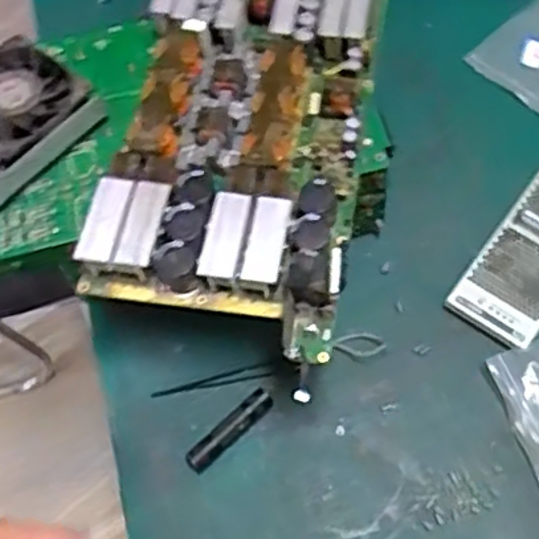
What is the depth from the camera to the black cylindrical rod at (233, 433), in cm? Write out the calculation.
Opposite edges: (189, 467), (269, 393)
Physical size across the view ~ 9.3 cm
Size in the image = sqrt((269 - 189)**2 + (467 - 393)**2) = 109 px
Focal length ~ 770 px
Distance from the camera = focal length * physical size / size in the image = 770 * 9.3 / 109 = 65.7 cm
